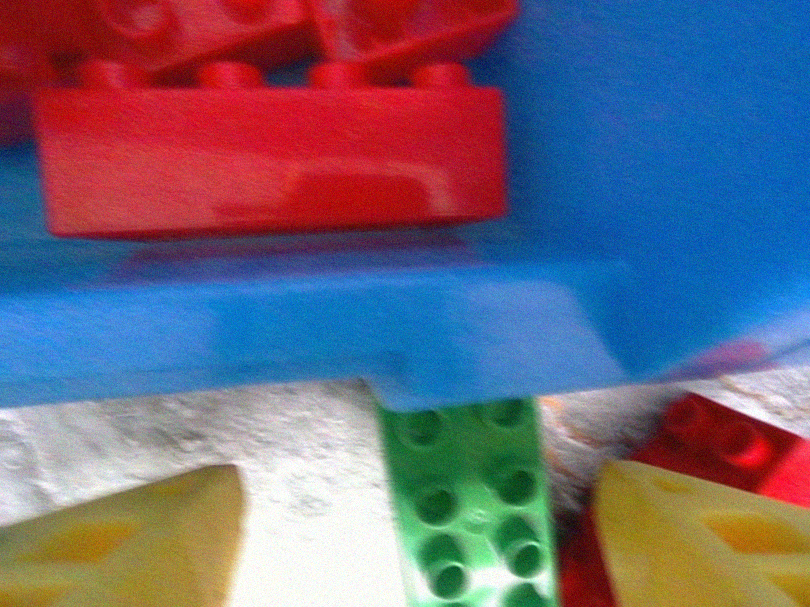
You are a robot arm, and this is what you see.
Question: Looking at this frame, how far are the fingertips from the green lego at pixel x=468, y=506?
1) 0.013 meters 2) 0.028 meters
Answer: 1

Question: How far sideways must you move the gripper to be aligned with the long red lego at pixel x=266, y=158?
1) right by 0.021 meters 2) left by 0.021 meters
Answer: 2

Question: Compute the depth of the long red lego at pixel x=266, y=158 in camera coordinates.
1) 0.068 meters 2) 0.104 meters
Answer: 1

